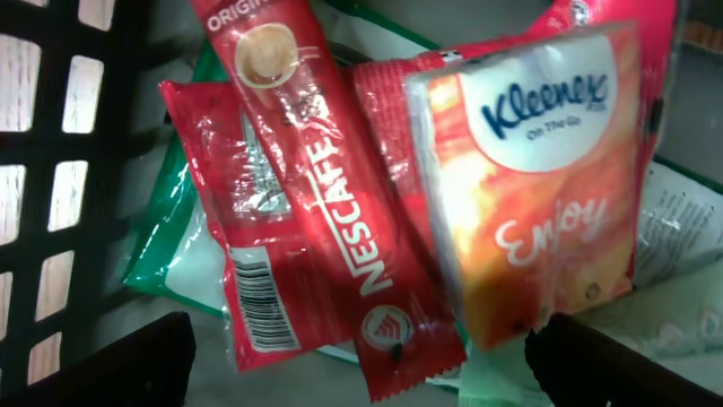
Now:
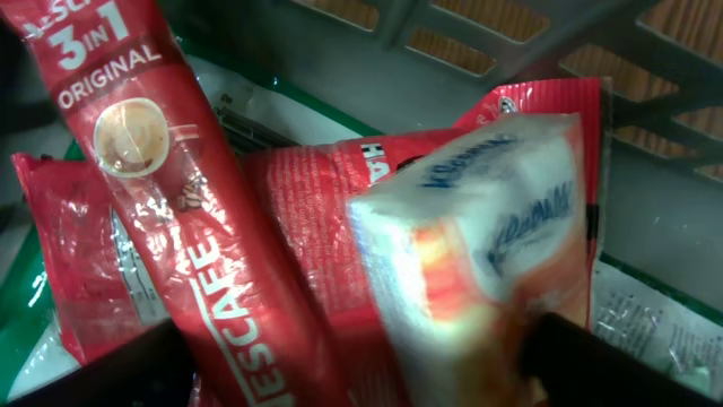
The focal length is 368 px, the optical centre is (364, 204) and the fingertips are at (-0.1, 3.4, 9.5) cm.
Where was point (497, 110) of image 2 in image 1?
[569, 12]
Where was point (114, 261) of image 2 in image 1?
[245, 161]
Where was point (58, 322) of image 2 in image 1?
[201, 214]
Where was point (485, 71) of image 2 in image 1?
out of view
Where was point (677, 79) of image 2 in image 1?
out of view
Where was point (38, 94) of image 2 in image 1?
[169, 31]
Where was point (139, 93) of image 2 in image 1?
[275, 18]
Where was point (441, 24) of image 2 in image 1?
out of view
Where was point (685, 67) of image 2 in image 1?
out of view
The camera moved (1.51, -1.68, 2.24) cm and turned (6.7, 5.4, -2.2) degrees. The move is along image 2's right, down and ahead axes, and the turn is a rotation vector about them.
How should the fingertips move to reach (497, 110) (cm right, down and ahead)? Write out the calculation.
In image 1: (569, 12)
Lens distortion: small
With the camera's turn undone = (569, 12) rotated by (-6.7, -5.4, 2.2) degrees = (523, 77)
Parallax in y = 77 - 110 = -33 px
Pixels from centre = 77 - 204 = -127 px
Depth = (focal length · move down - pixels from centre · move ahead) / parallax = (368 · (-1.68) - (-127) · 2.24) / (-33) = (-618.24 - (-284.48)) / (-33) = -333.76 / (-33) = 10.1 cm
Right of the camera = (x - centre x) · depth / focal length = (497 - 364) · 10.1 / 368 = 3.7 cm
Down from the camera = (y - centre y) · depth / focal length = (110 - 204) · 10.1 / 368 = -2.6 cm
Offset = (right, down, depth) - fingertips = (3.7, -2.6, 10.1) - (-0.1, 3.4, 9.5) = (3.8, -6.0, 0.6) cm
Between the fingers? no
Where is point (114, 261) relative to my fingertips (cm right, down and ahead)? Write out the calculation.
In image 1: (245, 161)
Lens distortion: small
With the camera's turn undone = (245, 161) rotated by (-6.7, -5.4, 2.2) degrees = (207, 198)
Parallax in x = 207 - 114 = 93 px
Pixels from centre = 207 - 364 = -157 px
Depth = (focal length · move right - pixels from centre · move ahead) / parallax = (368 · 1.51 - (-157) · 2.24) / 93 = (555.68 - (-351.68)) / 93 = 907.36 / 93 = 9.8 cm
Right of the camera = (x - centre x) · depth / focal length = (114 - 364) · 9.8 / 368 = -6.7 cm
Down from the camera = (y - centre y) · depth / focal length = (261 - 204) · 9.8 / 368 = 1.5 cm
Offset = (right, down, depth) - fingertips = (-6.7, 1.5, 9.8) - (-0.1, 3.4, 9.5) = (-6.6, -1.9, 0.3) cm
Between the fingers? no
